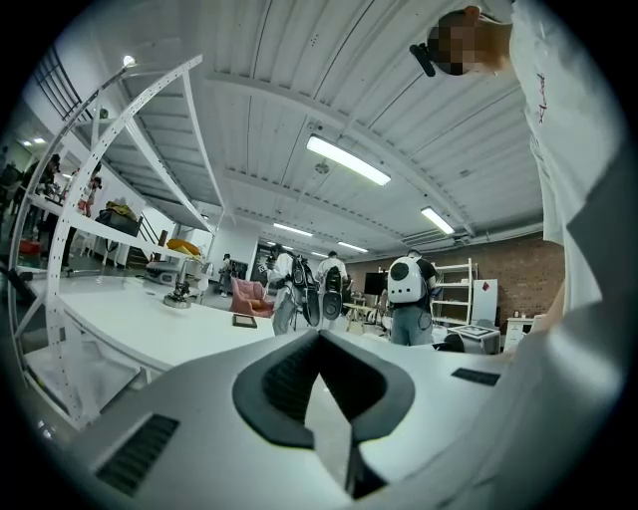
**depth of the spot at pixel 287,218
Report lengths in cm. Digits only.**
445.0

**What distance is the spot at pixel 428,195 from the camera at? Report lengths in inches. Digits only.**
89.6

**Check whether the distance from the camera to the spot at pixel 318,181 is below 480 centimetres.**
Yes.

